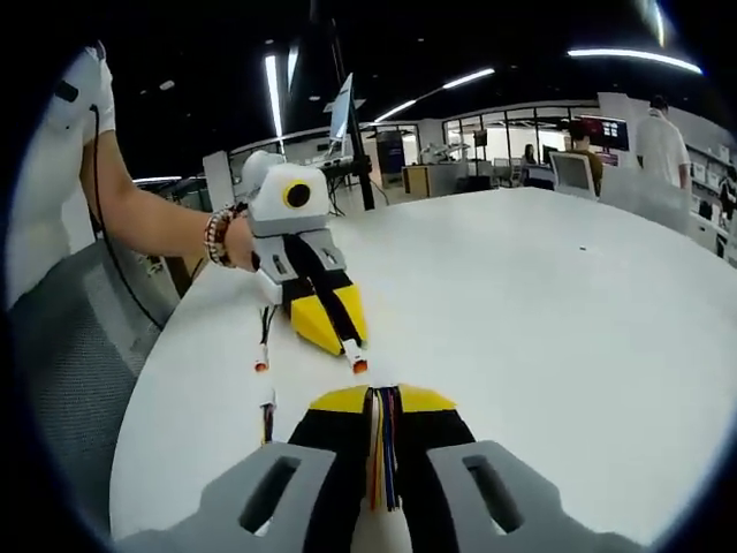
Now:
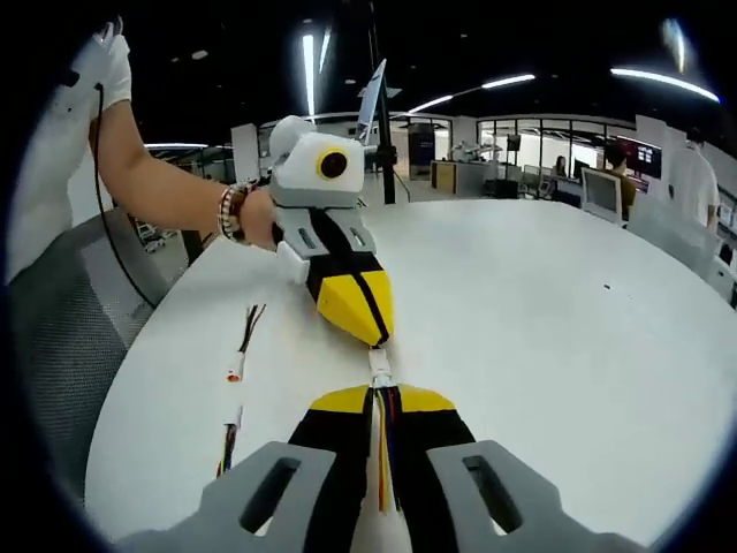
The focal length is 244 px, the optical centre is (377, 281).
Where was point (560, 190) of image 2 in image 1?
[532, 178]
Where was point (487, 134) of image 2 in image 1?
[454, 133]
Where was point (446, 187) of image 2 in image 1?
[419, 190]
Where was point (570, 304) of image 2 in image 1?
[550, 270]
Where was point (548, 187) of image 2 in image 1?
[520, 176]
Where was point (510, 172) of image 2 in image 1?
[481, 167]
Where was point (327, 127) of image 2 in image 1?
[297, 147]
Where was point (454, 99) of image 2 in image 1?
[417, 103]
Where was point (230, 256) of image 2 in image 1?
[226, 274]
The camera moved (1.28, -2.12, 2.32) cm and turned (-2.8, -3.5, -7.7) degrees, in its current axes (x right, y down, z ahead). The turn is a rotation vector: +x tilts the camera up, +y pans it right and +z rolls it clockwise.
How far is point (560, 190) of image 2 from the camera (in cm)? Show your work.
Same point in image 1: (532, 178)
Lens distortion: too large to triangulate
Estimated depth ≈ 322.9 cm
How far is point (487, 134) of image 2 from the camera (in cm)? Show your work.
Same point in image 1: (454, 133)
Lens distortion: too large to triangulate
Estimated depth ≈ 502.2 cm
